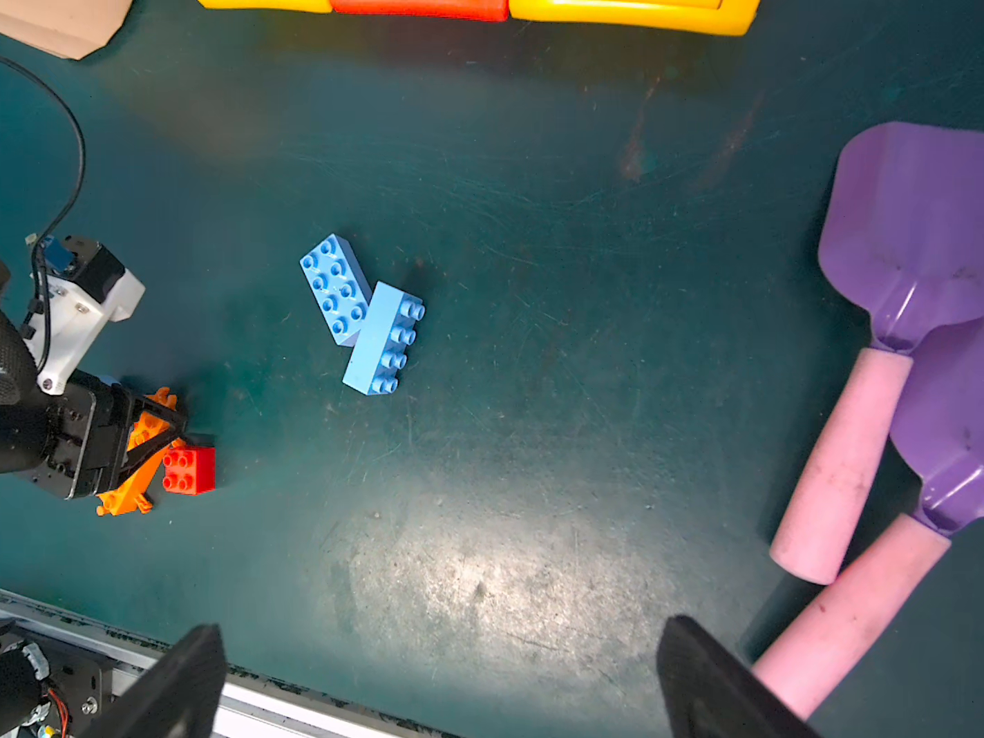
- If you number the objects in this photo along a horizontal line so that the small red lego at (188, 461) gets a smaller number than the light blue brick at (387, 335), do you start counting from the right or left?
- Left.
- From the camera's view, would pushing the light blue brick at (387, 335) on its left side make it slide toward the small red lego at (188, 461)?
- No.
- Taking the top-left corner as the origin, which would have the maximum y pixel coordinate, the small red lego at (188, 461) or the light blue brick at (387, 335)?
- The small red lego.
